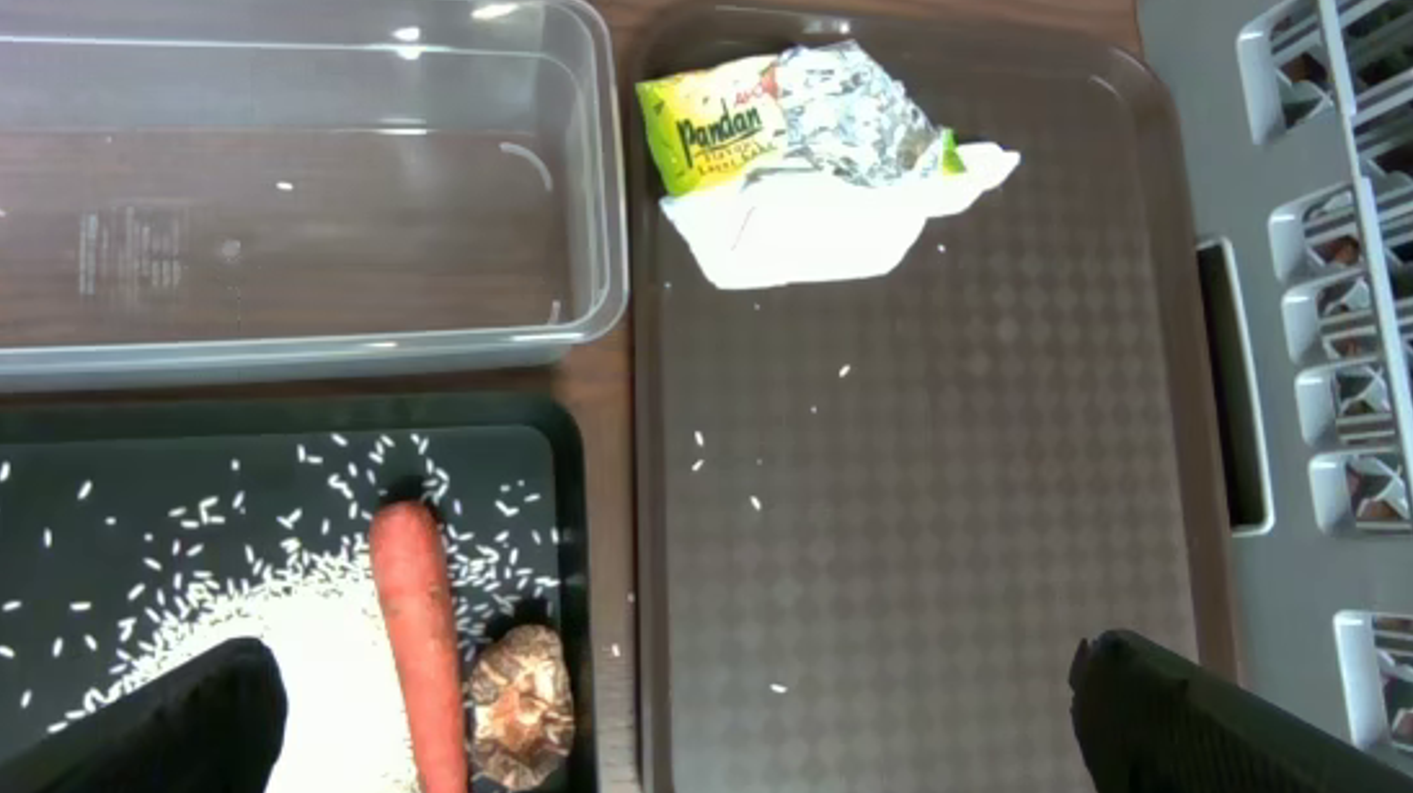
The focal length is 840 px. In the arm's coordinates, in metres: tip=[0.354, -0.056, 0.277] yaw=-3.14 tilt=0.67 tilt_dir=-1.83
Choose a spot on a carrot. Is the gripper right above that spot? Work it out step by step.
Carrot: pixel (406, 548)
Where the gripper would land: (543, 578)
Offset right in the image ≈ -0.055 m
Offset up in the image ≈ 0.011 m
Image right, in the arm's axes = (cos(yaw), sin(yaw)) = (cos(-3.14), sin(-3.14)) = (-1.000, -0.002)
Image up, in the arm's axes = (-sin(yaw), cos(yaw)) = (0.002, -1.000)
Move = offset right × image right + offset up × image up = -0.055 × (-1.000, -0.002) + 0.011 × (0.002, -1.000) = (0.055, -0.011) m
New position = tip + move = (0.354, -0.056) + (0.055, -0.011) = (0.409, -0.067) m
Distance to move = √(0.055² + (-0.011)²) = 0.056 m
Lined up (within 0.02 m)? 0.056 ≥ 0.02, so no
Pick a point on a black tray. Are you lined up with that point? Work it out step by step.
Black tray: pixel (988, 523)
Where the gripper would land: (543, 578)
Offset right in the image ≈ 0.212 m
Offset up in the image ≈ 0.027 m
Image right, in the arm's axes = (cos(yaw), sin(yaw)) = (cos(-3.14), sin(-3.14)) = (-1.000, -0.002)
Image up, in the arm's axes = (-sin(yaw), cos(yaw)) = (0.002, -1.000)
Move = offset right × image right + offset up × image up = 0.212 × (-1.000, -0.002) + 0.027 × (0.002, -1.000) = (-0.212, -0.027) m
New position = tip + move = (0.354, -0.056) + (-0.212, -0.027) = (0.142, -0.083) m
Distance to move = √((-0.212)² + (-0.027)²) = 0.214 m
Lined up (within 0.02 m)? 0.214 ≥ 0.02, so no
